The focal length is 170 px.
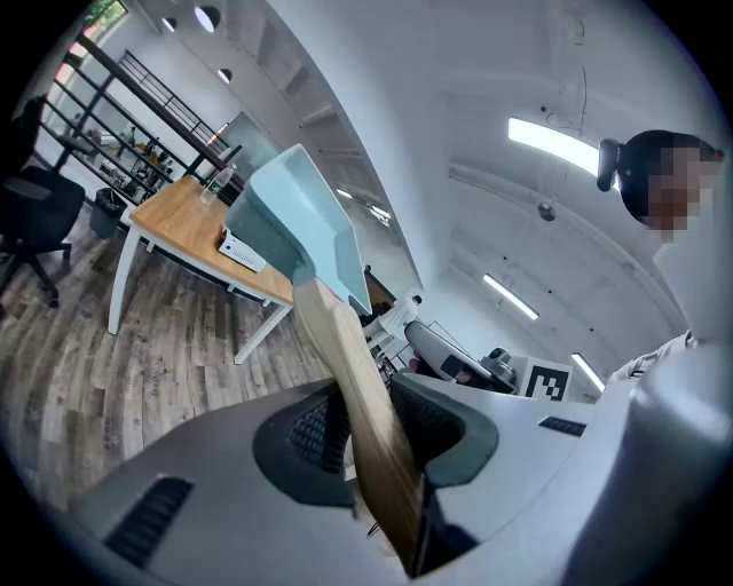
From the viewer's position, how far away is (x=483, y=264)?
3.360 m

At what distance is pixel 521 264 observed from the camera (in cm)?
253.1

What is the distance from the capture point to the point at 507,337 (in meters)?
3.158

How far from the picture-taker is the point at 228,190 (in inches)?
46.36

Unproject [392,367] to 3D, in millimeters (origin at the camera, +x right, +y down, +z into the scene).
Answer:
(602, 1892, 4065)

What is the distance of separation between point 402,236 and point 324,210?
2.792 meters

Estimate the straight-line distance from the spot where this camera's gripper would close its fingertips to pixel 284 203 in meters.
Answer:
0.182

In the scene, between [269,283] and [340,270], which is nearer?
[340,270]

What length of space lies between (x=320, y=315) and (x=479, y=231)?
12.536 feet

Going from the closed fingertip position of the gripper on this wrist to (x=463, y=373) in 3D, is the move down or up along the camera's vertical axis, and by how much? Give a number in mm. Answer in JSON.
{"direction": "down", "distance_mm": 33}

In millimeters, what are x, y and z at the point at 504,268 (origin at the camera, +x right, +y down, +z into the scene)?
(2728, -472, 2926)

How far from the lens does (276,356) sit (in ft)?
5.121

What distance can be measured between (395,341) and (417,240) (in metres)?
2.524

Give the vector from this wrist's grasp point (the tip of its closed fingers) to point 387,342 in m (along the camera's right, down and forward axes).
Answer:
(0.499, 1.261, 4.228)

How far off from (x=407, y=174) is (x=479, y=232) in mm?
1960

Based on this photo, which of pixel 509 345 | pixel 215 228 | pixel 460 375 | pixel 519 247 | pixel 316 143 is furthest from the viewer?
pixel 316 143

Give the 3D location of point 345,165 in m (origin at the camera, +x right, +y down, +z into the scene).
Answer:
(-0.785, -4.400, 5.198)

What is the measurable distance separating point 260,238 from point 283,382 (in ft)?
5.499

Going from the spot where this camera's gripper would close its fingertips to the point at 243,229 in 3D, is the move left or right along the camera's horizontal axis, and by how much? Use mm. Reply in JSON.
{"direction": "left", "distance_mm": 92}

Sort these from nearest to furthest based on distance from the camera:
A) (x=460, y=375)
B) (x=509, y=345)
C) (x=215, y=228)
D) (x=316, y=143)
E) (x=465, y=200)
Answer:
(x=460, y=375)
(x=215, y=228)
(x=465, y=200)
(x=509, y=345)
(x=316, y=143)

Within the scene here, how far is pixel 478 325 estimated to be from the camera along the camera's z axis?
11.728 ft

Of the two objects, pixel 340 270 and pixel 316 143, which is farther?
pixel 316 143

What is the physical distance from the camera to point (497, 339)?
3253 millimetres

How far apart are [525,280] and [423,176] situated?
265.6 centimetres

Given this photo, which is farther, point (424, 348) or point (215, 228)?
point (215, 228)

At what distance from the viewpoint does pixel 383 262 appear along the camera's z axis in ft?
18.438

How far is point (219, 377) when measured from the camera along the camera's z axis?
889 millimetres
